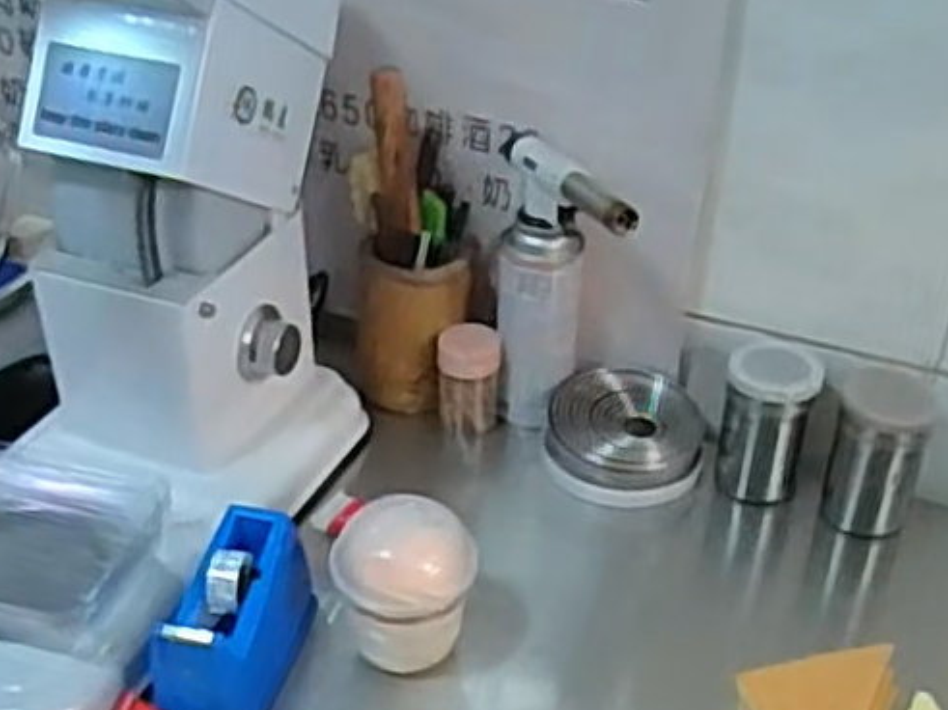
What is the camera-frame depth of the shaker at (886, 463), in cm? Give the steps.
Edges: (892, 367), (860, 540)
Real size parallel to the image plane ~ 13.2 cm
Apparent size = sqrt((892 - 860)**2 + (540 - 367)**2) = 176 px
Focal length ~ 1280 px
Distance from the camera = focal length * real size / apparent size = 1280 * 13.2 / 176 = 96.0 cm
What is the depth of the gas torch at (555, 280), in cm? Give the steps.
Edges: (541, 137), (526, 431)
Real size parallel to the image plane ~ 22.7 cm
Apparent size = sqrt((541 - 526)**2 + (431 - 137)**2) = 294 px
Distance from the camera = focal length * real size / apparent size = 1280 * 22.7 / 294 = 98.8 cm
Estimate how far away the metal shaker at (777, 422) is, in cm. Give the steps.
Edges: (782, 341), (746, 505)
Real size parallel to the image plane ~ 12.9 cm
Apparent size = sqrt((782 - 746)**2 + (505 - 341)**2) = 168 px
Distance from the camera = focal length * real size / apparent size = 1280 * 12.9 / 168 = 98.3 cm
